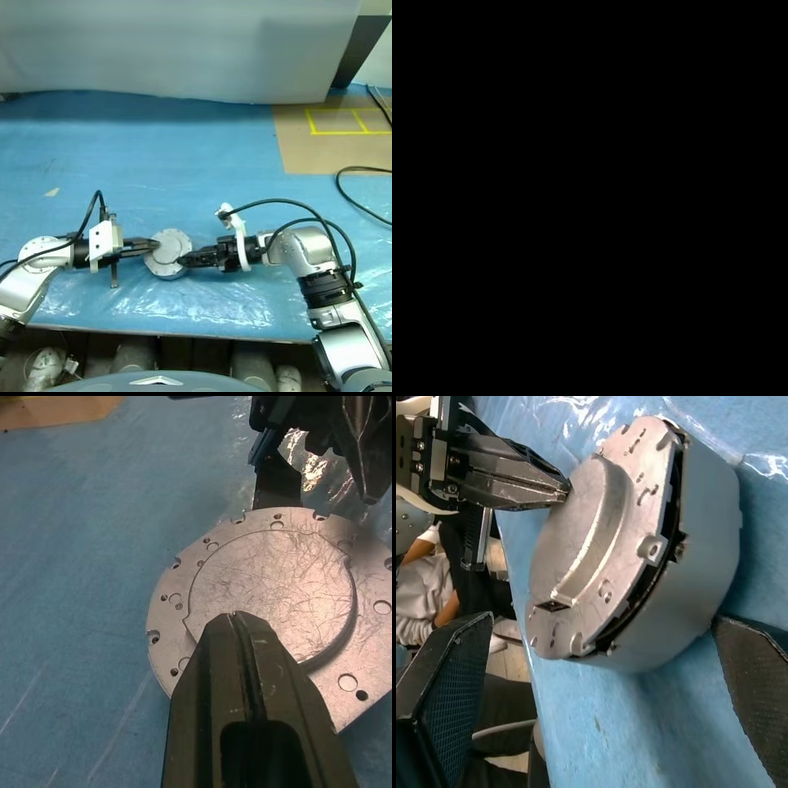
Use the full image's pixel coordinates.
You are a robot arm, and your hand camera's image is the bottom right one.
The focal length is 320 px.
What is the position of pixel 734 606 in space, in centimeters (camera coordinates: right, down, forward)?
(4.5, 0.5, 10.6)

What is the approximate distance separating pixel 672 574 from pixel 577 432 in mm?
190

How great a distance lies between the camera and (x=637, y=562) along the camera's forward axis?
0.275ft

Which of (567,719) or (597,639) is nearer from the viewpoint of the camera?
(597,639)

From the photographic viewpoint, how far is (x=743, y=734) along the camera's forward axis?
0.318 ft

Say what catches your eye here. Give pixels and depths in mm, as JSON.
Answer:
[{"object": "motor housing", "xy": [692, 559], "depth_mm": 87}]

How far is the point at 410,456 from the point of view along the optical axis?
14.5 centimetres

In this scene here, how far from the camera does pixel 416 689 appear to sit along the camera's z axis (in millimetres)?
60

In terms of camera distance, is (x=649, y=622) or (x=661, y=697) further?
(x=661, y=697)

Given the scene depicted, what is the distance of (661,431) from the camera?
93 mm

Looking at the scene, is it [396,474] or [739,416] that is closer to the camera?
[739,416]

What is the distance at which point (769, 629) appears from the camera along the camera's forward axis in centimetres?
8.1

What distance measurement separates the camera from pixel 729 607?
0.350 ft

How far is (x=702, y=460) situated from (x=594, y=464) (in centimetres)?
3.4

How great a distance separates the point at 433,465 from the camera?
0.143 m

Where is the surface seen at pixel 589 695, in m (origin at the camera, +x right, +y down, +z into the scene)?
(-0.001, 0.051, 0.160)

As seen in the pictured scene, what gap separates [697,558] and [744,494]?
4.0 cm
